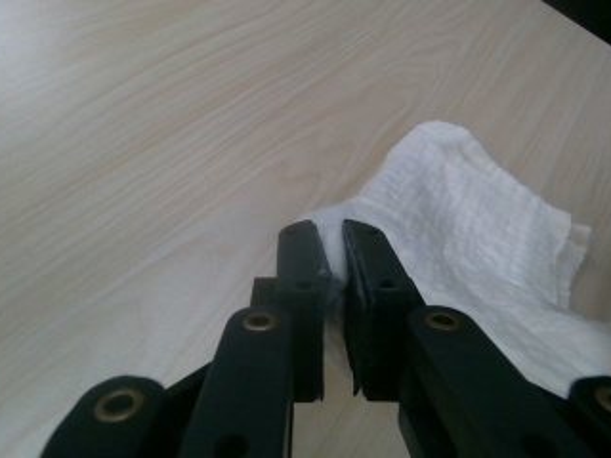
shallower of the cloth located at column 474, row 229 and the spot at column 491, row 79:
cloth located at column 474, row 229
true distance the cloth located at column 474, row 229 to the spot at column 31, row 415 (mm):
260
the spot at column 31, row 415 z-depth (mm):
165
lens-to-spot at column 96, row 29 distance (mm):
277
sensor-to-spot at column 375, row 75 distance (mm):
339
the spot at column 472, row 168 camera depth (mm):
300
